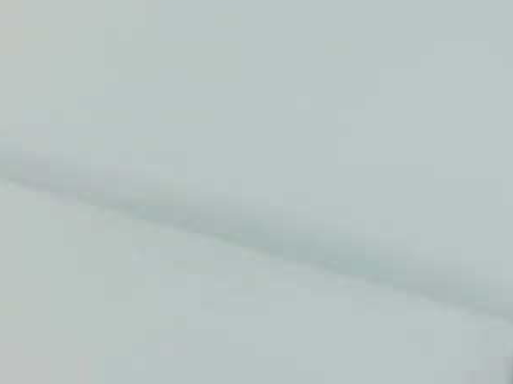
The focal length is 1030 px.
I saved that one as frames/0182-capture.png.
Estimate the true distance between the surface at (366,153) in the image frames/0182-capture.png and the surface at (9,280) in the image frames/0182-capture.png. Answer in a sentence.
A straight line from the surface at (366,153) in the image frames/0182-capture.png to the surface at (9,280) in the image frames/0182-capture.png would be 0.228 metres long.
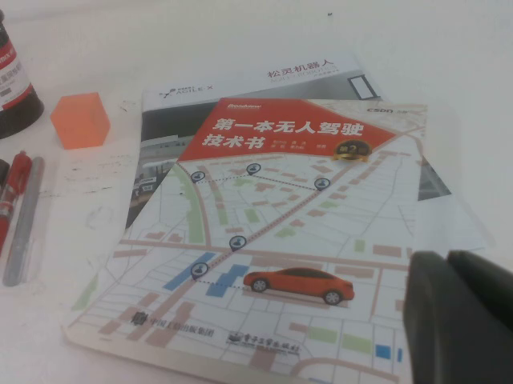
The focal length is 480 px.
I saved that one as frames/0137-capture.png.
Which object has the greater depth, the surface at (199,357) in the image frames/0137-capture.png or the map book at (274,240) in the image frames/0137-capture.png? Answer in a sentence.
Looking at the surface at (199,357) in the image frames/0137-capture.png and the map book at (274,240) in the image frames/0137-capture.png, the one further back is the map book at (274,240) in the image frames/0137-capture.png.
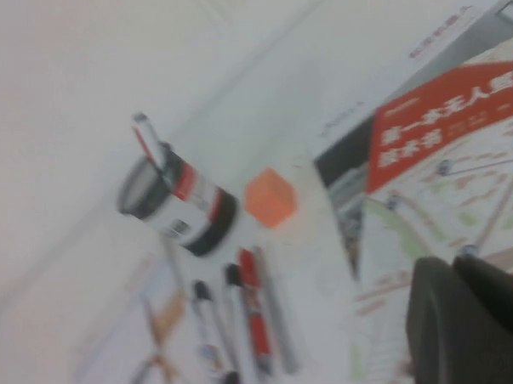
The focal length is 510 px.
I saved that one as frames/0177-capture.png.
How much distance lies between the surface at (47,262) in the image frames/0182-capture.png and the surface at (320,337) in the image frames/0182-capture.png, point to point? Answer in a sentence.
In the real scene, the surface at (47,262) in the image frames/0182-capture.png and the surface at (320,337) in the image frames/0182-capture.png are separated by 0.197 metres, point to point.
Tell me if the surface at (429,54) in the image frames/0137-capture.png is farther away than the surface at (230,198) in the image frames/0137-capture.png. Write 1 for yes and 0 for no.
1
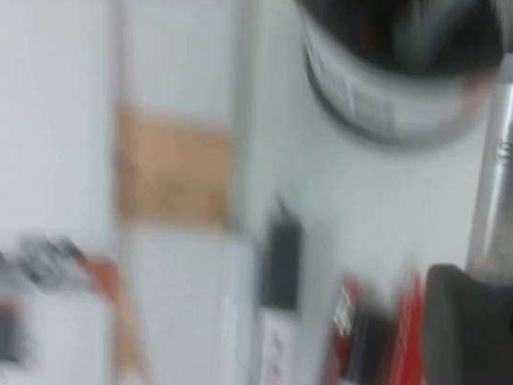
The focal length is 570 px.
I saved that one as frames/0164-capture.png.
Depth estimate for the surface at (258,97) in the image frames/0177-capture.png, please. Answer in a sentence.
The surface at (258,97) in the image frames/0177-capture.png is at a depth of 0.719 metres.
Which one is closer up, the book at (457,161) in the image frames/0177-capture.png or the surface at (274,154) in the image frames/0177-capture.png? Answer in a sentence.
In the depth comparison of the book at (457,161) in the image frames/0177-capture.png and the surface at (274,154) in the image frames/0177-capture.png, the closer one is the book at (457,161) in the image frames/0177-capture.png.
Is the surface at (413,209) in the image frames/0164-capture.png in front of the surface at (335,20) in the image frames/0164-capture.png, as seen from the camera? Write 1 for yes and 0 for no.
0
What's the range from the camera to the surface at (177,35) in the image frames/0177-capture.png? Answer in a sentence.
The z-distance from the camera to the surface at (177,35) in the image frames/0177-capture.png is 0.790 metres.
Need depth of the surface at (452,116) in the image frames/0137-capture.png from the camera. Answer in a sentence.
From the look of it, the surface at (452,116) in the image frames/0137-capture.png is 0.388 metres from the camera.
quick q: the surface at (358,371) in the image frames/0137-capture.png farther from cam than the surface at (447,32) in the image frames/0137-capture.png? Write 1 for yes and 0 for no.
0
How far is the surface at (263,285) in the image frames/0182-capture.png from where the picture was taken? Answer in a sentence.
The image puts the surface at (263,285) in the image frames/0182-capture.png at a depth of 0.577 metres.
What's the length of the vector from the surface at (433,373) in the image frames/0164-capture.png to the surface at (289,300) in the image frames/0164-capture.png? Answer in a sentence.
Between the surface at (433,373) in the image frames/0164-capture.png and the surface at (289,300) in the image frames/0164-capture.png, the distance is 0.165 metres.
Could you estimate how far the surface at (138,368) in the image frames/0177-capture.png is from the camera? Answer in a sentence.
The image puts the surface at (138,368) in the image frames/0177-capture.png at a depth of 0.539 metres.
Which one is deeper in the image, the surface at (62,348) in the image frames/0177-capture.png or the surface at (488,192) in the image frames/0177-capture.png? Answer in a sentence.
Given the surface at (488,192) in the image frames/0177-capture.png and the surface at (62,348) in the image frames/0177-capture.png, the farther one from the lens is the surface at (62,348) in the image frames/0177-capture.png.
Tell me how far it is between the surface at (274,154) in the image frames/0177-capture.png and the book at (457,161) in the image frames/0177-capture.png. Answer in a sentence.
The straight-line distance between the surface at (274,154) in the image frames/0177-capture.png and the book at (457,161) in the image frames/0177-capture.png is 0.265 metres.
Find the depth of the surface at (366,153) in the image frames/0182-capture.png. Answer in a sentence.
The image puts the surface at (366,153) in the image frames/0182-capture.png at a depth of 0.531 metres.
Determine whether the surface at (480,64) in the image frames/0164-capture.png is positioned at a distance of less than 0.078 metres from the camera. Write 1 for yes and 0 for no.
0
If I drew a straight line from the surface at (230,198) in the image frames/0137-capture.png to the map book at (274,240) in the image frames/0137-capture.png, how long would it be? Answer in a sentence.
The surface at (230,198) in the image frames/0137-capture.png and the map book at (274,240) in the image frames/0137-capture.png sit about 0.051 metres from each other.
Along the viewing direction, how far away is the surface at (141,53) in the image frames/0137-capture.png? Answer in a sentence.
The camera is separated from the surface at (141,53) in the image frames/0137-capture.png by 0.588 metres.
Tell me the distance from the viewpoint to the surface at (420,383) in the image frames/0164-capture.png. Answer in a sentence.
The camera sees the surface at (420,383) in the image frames/0164-capture.png at a depth of 0.251 metres.
